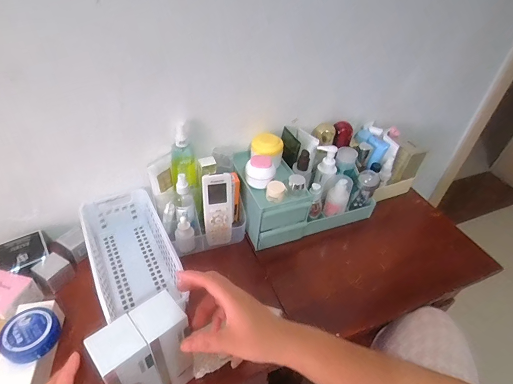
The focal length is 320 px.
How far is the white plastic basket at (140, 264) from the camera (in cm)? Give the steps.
Edge pixels: (118, 195), (144, 302)
True size ≈ 20.0 cm
Size in the image = sqrt((144 - 118)^2 + (302 - 195)^2) = 110 px
Distance = focal length * true size / size in the image = 320 * 20.0 / 110 = 58.2 cm
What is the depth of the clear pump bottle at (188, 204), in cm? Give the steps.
Edge pixels: (182, 173), (195, 235)
True size ≈ 12.3 cm
Size in the image = sqrt((195 - 182)^2 + (235 - 173)^2) = 63 px
Distance = focal length * true size / size in the image = 320 * 12.3 / 63 = 62.5 cm
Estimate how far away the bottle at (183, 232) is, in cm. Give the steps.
Edge pixels: (183, 215), (185, 254)
True size ≈ 7.2 cm
Size in the image = sqrt((185 - 183)^2 + (254 - 215)^2) = 39 px
Distance = focal length * true size / size in the image = 320 * 7.2 / 39 = 59.1 cm
